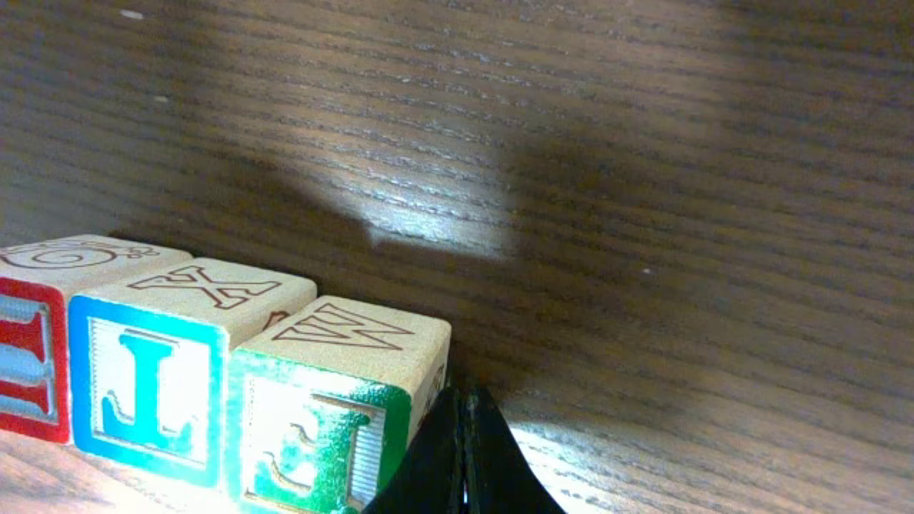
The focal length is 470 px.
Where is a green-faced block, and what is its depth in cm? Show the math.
Location: (337, 376)
Opposite edges: (228, 400), (426, 412)
Span in the image = sqrt((426 - 228)^2 + (412 - 400)^2) = 198 px
True span ≈ 3.2 cm
Distance from the camera = focal length * true span / span in the image = 470 * 3.2 / 198 = 7.6 cm
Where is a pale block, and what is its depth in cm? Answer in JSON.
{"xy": [160, 323], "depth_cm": 7.6}
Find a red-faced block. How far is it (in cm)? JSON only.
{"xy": [54, 269], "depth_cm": 8.6}
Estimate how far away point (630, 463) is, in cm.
9.4
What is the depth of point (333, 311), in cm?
9.2
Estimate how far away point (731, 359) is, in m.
0.086
